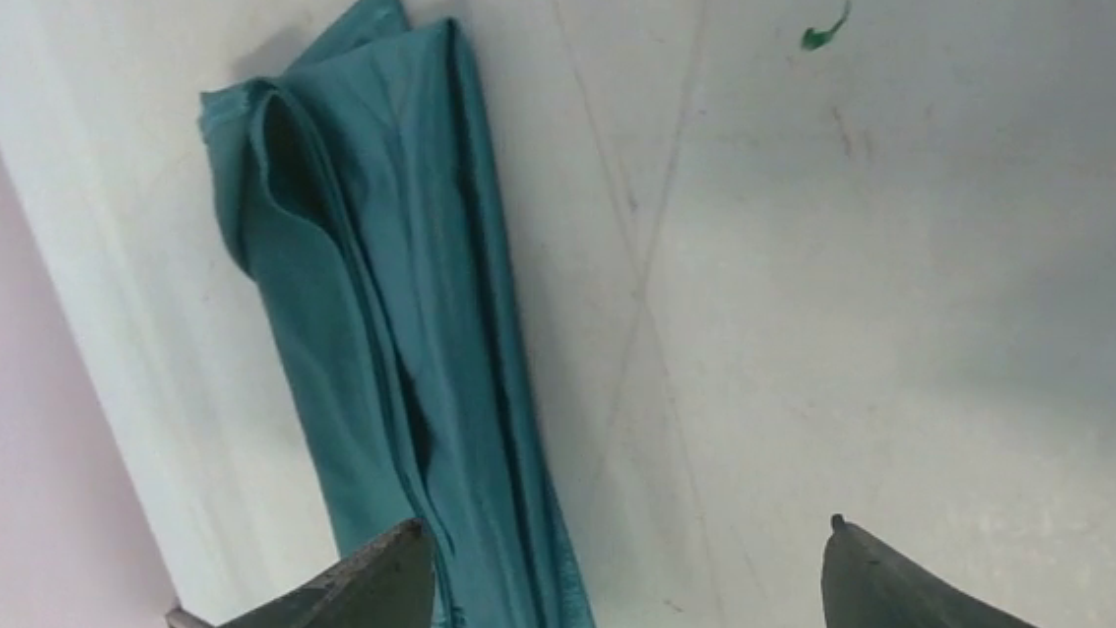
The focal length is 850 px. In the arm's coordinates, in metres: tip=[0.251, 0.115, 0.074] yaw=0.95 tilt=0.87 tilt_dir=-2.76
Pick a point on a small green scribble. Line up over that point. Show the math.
Small green scribble: at (815, 40)
Spot straight below the gripper: (833, 422)
Offset right in the picture ≈ -0.013 m
Offset up in the picture ≈ 0.078 m
Picture right, in the arm's axes = (cos(yaw), sin(yaw)) = (cos(0.95), sin(0.95)) = (0.582, 0.813)
Picture up, in the arm's axes = (-sin(yaw), cos(yaw)) = (-0.813, 0.582)
Move = offset right × picture right + offset up × picture up = -0.013 × (0.582, 0.813) + 0.078 × (-0.813, 0.582) = (-0.071, 0.035) m
Target = tip + move = (0.251, 0.115) + (-0.071, 0.035) = (0.180, 0.150) m
Length of the move = √((-0.071)² + 0.035²) = 0.079 m
Already lined up (within 0.02 m)? 0.079 ≥ 0.02, so no
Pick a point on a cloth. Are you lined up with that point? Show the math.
Cloth: at (347, 142)
Spot straight below the gripper: (833, 422)
Offset right in the picture ≈ -0.187 m
Offset up in the picture ≈ 0.043 m
Picture right, in the arm's axes = (cos(yaw), sin(yaw)) = (cos(0.95), sin(0.95)) = (0.582, 0.813)
Picture up, in the arm's axes = (-sin(yaw), cos(yaw)) = (-0.813, 0.582)
Move = offset right × picture right + offset up × picture up = -0.187 × (0.582, 0.813) + 0.043 × (-0.813, 0.582) = (-0.144, -0.127) m
Target = tip + move = (0.251, 0.115) + (-0.144, -0.127) = (0.107, -0.012) m
Length of the move = √((-0.144)² + (-0.127)²) = 0.192 m
Lined up (within 0.02 m)? 0.192 ≥ 0.02, so no
